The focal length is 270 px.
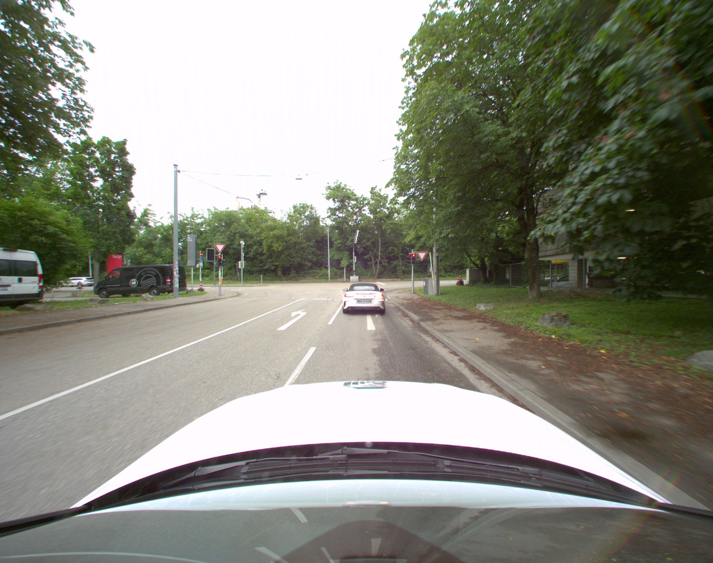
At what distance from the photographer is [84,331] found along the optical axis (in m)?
7.96

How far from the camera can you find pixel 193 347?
5900mm

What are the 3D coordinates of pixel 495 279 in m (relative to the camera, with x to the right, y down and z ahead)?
(11.76, -0.05, 23.49)

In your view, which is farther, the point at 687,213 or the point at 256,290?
the point at 256,290

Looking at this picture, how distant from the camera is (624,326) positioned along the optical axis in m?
5.68

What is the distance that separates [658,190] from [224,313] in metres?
13.1

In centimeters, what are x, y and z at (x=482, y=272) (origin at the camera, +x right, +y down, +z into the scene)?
(1131, -72, 2505)

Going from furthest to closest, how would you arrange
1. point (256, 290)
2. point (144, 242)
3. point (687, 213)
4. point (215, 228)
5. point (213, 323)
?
point (144, 242) > point (215, 228) > point (256, 290) > point (213, 323) > point (687, 213)

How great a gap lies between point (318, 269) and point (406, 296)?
32.8 m

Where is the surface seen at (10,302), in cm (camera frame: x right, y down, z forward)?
(-1413, 91, 1073)

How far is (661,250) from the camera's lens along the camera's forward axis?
5.17 metres

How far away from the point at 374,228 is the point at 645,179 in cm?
4458

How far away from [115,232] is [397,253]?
3633 cm

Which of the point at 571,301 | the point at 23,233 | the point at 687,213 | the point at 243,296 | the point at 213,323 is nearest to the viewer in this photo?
the point at 687,213

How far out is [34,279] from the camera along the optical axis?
11404mm

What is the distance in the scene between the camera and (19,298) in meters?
10.9

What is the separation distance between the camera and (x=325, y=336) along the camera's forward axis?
703 cm

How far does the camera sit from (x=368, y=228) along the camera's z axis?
158ft

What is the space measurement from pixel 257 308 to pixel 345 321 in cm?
587

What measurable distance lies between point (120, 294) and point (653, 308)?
27.8m

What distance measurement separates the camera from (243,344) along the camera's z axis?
20.3 feet

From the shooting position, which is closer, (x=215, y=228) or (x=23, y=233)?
(x=23, y=233)

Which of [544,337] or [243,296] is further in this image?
[243,296]
